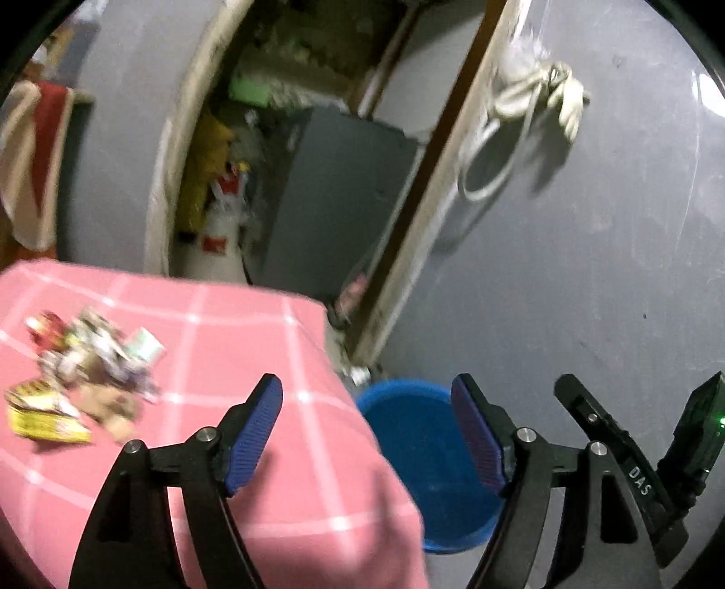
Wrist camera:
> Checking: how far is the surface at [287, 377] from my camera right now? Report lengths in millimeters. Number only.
225
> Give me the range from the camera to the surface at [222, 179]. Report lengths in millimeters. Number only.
1204
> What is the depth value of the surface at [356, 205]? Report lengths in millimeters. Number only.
1056
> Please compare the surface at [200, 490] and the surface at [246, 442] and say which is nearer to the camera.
surface at [200, 490]
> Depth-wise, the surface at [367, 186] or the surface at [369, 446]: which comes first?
surface at [369, 446]
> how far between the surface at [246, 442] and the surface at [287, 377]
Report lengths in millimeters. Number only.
154
